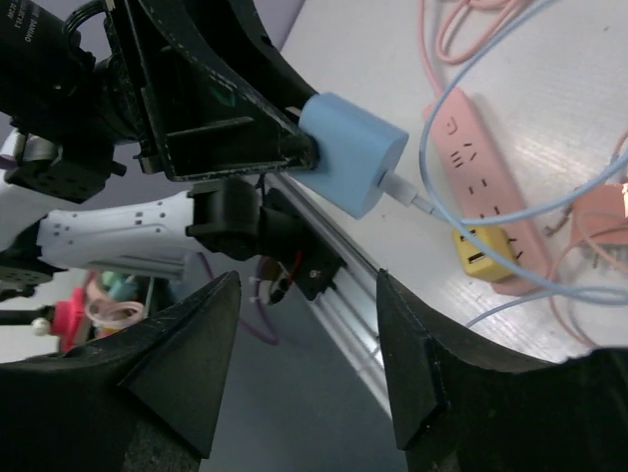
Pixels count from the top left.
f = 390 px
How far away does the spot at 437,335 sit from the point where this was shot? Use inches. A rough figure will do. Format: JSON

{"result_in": 3}

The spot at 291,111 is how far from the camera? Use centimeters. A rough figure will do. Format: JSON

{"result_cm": 19}

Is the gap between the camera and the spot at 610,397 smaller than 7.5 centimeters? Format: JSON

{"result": true}

